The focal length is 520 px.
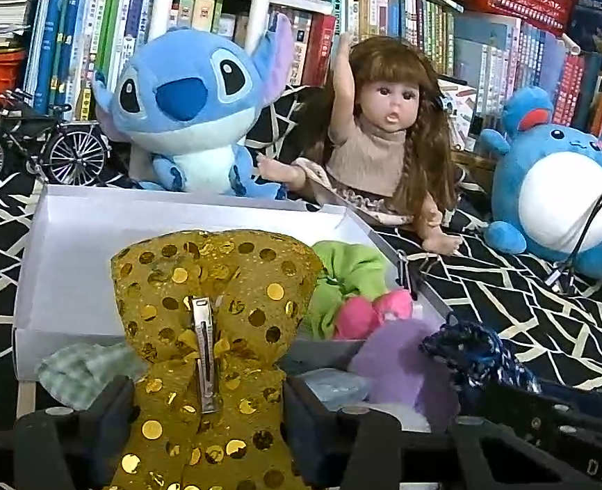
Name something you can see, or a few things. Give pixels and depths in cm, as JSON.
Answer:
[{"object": "gold sequin bow", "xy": [206, 381], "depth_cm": 14.3}]

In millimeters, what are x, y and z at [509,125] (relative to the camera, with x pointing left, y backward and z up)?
(-302, -684, 168)

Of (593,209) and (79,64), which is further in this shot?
(593,209)

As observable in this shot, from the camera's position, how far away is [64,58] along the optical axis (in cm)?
50.2

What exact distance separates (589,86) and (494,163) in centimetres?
30.7

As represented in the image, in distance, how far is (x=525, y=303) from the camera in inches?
20.76

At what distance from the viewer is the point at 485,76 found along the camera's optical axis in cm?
73.0

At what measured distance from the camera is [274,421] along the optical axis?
0.140 metres

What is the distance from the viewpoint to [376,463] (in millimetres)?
79

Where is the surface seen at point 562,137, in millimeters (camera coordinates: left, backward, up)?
(-370, -648, 148)

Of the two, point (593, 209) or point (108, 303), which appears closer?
point (108, 303)

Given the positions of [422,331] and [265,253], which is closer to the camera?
[265,253]

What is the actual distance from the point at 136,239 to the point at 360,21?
1.503 ft

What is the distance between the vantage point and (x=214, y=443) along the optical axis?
0.438ft

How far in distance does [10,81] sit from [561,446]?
562 millimetres

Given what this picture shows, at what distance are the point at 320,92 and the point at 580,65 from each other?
1.793ft

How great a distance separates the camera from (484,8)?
2.450 ft

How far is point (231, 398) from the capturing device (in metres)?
0.142
